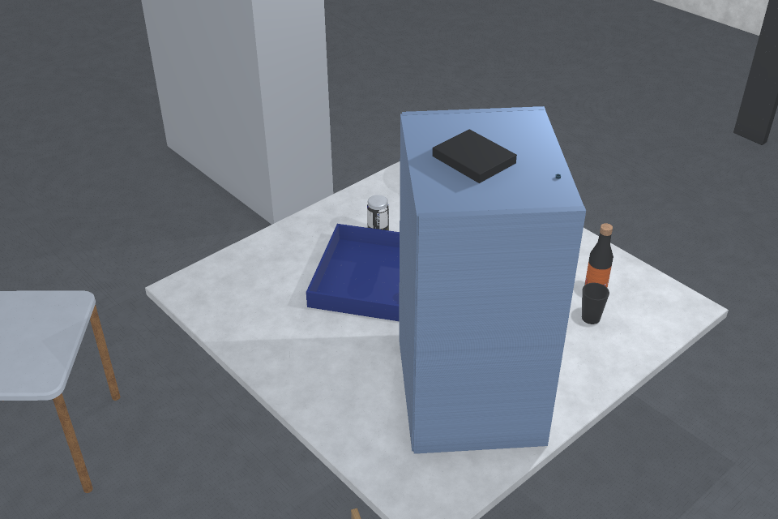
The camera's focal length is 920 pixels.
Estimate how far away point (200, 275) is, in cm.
255.6
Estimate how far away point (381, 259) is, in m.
2.60
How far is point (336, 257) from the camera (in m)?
2.61
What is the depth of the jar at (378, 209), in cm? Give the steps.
True span ≈ 9.7 cm
Edges: (378, 195), (378, 229)
Span in the image = 229 − 195 = 34 px
Distance = focal length × true span ÷ span in the image = 920 × 9.7 ÷ 34 = 262.5 cm
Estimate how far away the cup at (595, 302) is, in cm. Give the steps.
True span ≈ 10.5 cm
Edges: (595, 283), (595, 323)
Span in the image = 323 − 283 = 40 px
Distance = focal length × true span ÷ span in the image = 920 × 10.5 ÷ 40 = 241.5 cm
